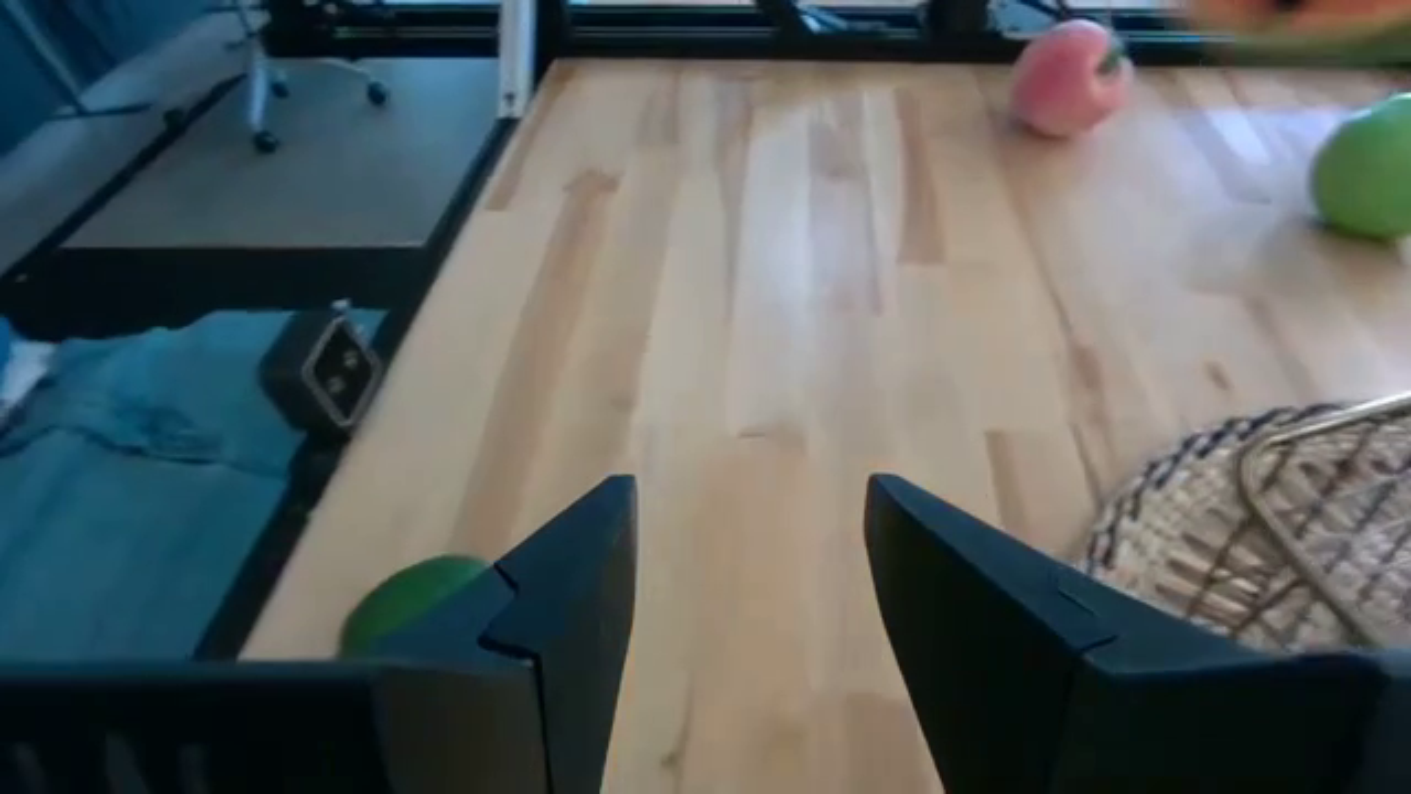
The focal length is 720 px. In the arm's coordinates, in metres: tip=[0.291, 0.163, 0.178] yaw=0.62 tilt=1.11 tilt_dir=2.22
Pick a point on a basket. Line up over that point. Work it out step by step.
Basket: pixel (1251, 537)
Where the gripper would land: below the image
Gap right in the image ≈ 0.213 m
Gap up in the image ≈ 0.102 m
Image right, in the arm's axes = (cos(yaw), sin(yaw)) = (cos(0.62), sin(0.62)) = (0.814, 0.581)
Image up, in the arm's axes = (-sin(yaw), cos(yaw)) = (-0.581, 0.814)
Move = gap right * image right + gap up * image up = 0.213 * (0.814, 0.581) + 0.102 * (-0.581, 0.814) = (0.114, 0.207) m
New position = tip + move = (0.291, 0.163) + (0.114, 0.207) = (0.405, 0.370) m
Distance to move = sqrt(0.114^2 + 0.207^2) = 0.236 m
Already lined up (within 0.02 m)? 0.236 >= 0.02, so no
